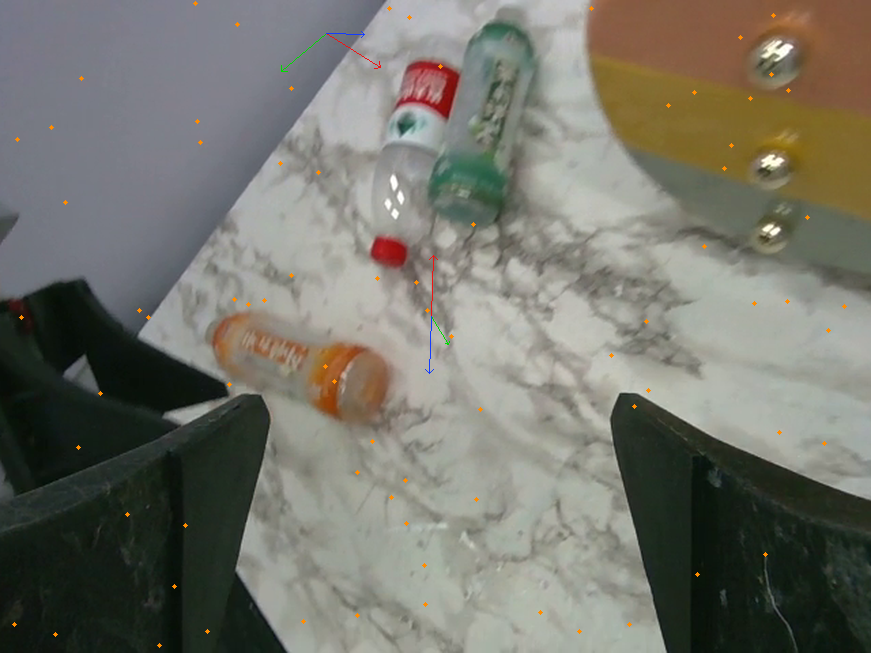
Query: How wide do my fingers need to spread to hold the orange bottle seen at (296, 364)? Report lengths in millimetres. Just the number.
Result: 55
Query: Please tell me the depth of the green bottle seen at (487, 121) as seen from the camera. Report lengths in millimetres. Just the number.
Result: 496
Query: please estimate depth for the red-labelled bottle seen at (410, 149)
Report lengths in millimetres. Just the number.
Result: 523
